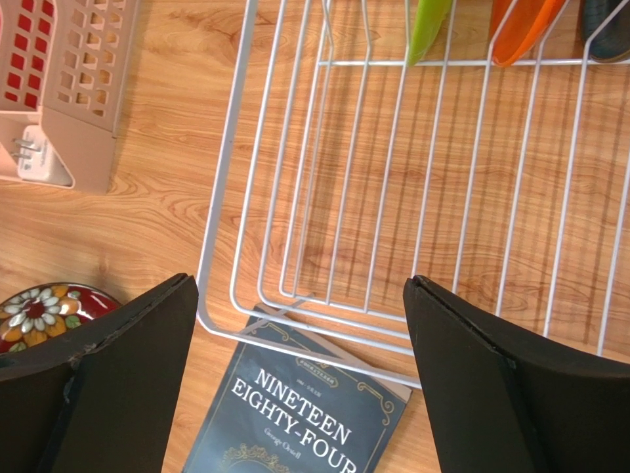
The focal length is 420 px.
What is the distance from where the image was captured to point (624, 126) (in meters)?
0.292

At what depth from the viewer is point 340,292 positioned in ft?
1.158

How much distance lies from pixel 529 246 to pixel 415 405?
144 mm

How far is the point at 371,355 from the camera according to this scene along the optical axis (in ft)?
1.110

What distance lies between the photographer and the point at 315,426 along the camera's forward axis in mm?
330

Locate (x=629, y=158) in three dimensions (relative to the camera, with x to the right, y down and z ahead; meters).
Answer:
(0.210, -0.052, 0.288)

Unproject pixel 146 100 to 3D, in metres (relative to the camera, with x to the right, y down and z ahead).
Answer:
(-0.182, -0.147, 0.446)

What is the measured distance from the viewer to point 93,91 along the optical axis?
0.422 metres

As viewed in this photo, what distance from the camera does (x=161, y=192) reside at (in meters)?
0.429

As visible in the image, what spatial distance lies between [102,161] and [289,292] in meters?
0.254

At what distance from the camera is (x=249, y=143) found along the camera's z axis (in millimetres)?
397

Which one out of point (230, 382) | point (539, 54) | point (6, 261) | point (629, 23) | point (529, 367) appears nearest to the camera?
point (529, 367)

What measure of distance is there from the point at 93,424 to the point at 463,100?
0.328 m

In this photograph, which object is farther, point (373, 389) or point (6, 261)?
point (6, 261)

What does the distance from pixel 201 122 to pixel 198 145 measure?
23mm

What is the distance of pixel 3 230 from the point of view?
51.4cm

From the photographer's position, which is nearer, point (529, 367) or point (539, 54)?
point (529, 367)

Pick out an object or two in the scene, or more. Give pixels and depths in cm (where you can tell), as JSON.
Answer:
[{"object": "lime green plate", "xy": [428, 25], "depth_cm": 27.6}, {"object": "white wire rack", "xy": [224, 197]}, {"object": "orange plate", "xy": [525, 25], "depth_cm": 25.1}]
